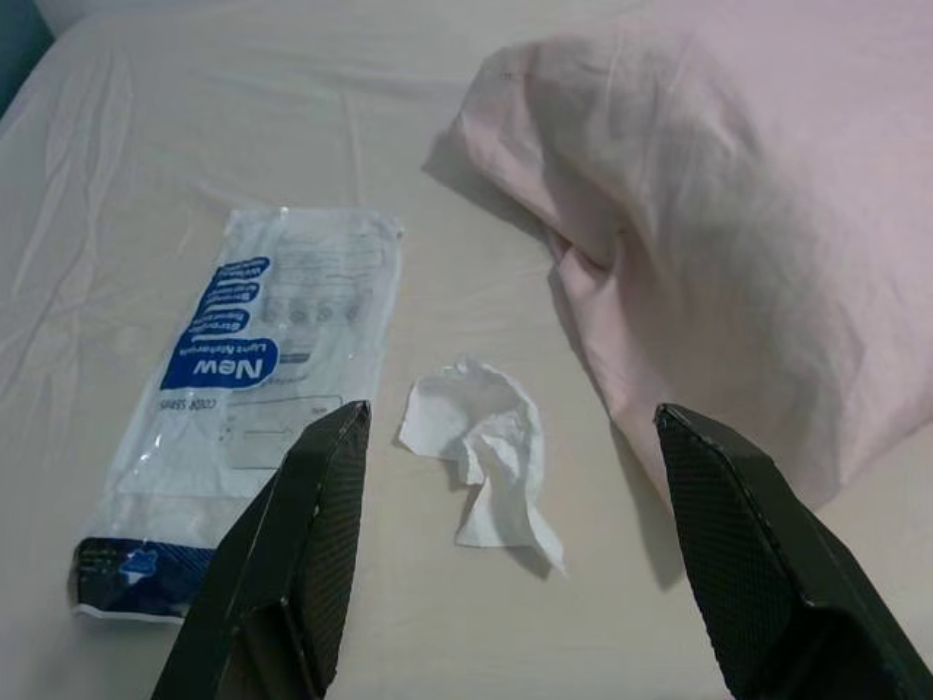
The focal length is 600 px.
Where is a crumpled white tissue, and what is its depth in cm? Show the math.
Position in the image: (483, 461)
Opposite edges: (457, 363), (489, 547)
Size in pixels = √((489 - 457)² + (547 - 363)²) = 187 px
Physical size ≈ 11.2 cm
Depth = focal length × physical size / size in pixels = 600 × 11.2 / 187 = 35.9 cm
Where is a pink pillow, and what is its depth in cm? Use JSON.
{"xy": [728, 235], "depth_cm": 33.3}
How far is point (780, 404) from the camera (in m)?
0.300
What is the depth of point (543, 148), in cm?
46.2
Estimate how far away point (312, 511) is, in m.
0.078
